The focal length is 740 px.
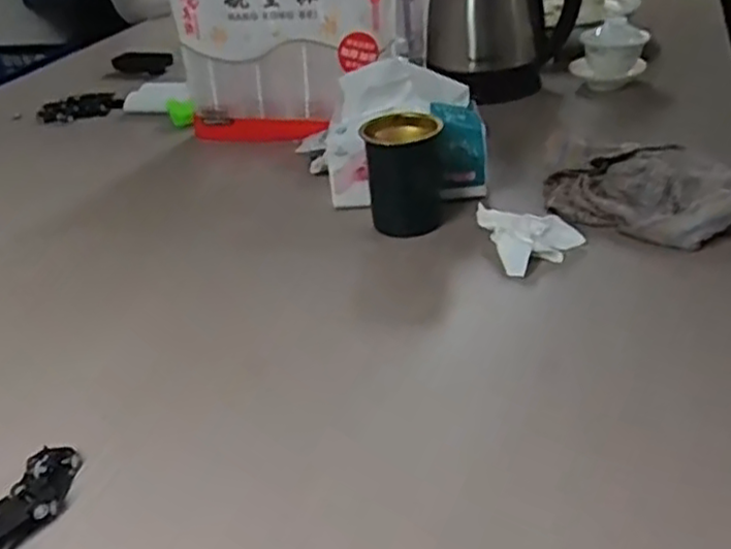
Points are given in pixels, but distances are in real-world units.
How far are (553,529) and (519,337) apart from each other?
31.2cm

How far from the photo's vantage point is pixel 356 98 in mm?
741

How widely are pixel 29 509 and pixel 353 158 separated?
1.438 feet

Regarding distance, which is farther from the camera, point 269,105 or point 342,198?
point 269,105

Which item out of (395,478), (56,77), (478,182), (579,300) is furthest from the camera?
(56,77)

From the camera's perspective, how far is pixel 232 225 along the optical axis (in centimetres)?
85.6

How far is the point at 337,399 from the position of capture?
0.923 metres

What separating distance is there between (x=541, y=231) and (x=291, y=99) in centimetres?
41.8

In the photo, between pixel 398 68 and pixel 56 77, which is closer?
pixel 398 68

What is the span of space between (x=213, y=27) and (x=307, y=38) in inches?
4.84

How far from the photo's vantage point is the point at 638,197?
2.234 feet

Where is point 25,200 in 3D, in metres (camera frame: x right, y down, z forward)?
(-0.503, -0.109, 1.100)

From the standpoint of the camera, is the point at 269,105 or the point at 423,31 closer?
the point at 269,105

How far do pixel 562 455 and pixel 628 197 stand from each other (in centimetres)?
31.6

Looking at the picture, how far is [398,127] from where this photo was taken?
2.325 ft

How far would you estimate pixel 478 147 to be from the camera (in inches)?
28.94

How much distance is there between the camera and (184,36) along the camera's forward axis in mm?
942

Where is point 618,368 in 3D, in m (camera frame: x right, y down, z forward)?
(0.251, 0.094, 0.738)

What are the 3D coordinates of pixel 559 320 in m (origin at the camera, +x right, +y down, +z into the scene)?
(0.182, 0.043, 0.701)

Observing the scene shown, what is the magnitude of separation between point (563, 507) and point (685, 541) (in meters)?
0.144

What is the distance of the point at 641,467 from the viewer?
2.690 feet

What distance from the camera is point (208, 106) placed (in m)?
1.004

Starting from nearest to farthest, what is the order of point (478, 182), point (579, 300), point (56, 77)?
point (579, 300)
point (478, 182)
point (56, 77)
